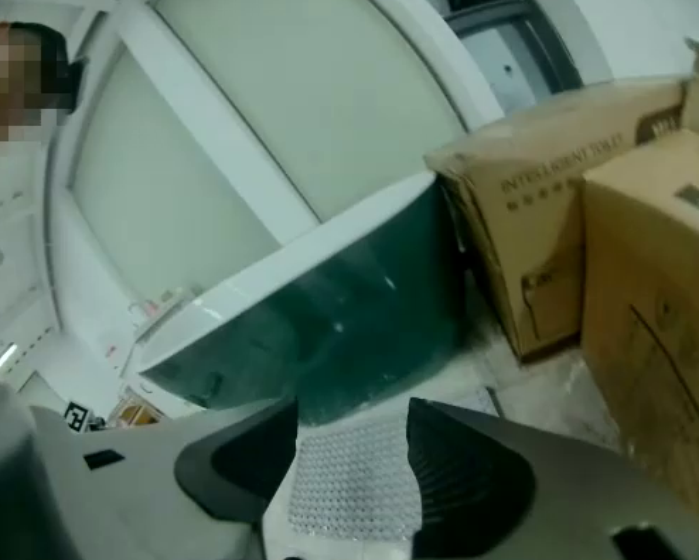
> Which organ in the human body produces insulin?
The pancreas
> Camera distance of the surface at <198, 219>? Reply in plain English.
The depth is 116.1 cm.
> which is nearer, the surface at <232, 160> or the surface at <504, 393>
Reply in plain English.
I'd say the surface at <504, 393>.
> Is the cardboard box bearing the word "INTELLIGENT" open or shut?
Shut
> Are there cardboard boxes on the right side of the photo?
Yes, there are cardboard boxes on the right side.
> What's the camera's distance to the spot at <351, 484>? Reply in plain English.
Approximately 44.7 cm.
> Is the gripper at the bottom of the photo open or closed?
The gripper is open, with a visible gap between its two jaws.
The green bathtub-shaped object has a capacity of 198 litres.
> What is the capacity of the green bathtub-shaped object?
198 litres
